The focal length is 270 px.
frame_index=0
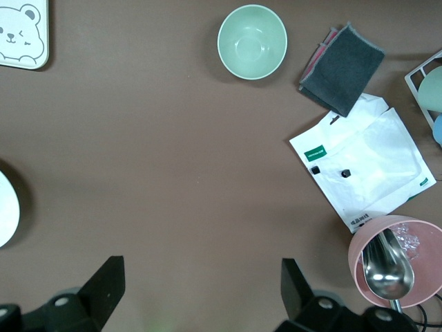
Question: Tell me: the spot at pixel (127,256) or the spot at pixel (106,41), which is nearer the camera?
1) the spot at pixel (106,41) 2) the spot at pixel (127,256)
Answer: 1

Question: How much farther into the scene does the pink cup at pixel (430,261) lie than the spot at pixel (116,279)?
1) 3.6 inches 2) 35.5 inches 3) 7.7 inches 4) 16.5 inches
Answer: 4

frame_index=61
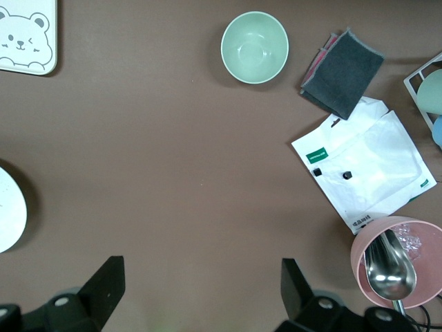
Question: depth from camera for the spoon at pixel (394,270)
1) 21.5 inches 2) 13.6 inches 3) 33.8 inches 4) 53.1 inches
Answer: 1

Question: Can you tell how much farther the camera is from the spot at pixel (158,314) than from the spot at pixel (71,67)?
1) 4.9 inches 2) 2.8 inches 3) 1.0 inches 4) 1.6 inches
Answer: 1

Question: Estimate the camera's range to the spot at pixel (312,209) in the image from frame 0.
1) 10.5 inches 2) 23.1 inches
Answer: 2

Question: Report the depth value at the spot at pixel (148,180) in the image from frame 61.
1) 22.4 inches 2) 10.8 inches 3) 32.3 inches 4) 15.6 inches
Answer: 1

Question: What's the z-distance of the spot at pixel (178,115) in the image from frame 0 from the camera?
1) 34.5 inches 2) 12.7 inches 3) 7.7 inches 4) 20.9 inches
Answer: 4

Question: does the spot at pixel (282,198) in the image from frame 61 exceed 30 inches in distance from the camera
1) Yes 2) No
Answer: 2

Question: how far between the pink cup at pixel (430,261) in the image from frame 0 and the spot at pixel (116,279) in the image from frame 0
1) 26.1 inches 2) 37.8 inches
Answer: 1

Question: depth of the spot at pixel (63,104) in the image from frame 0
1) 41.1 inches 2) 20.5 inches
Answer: 2

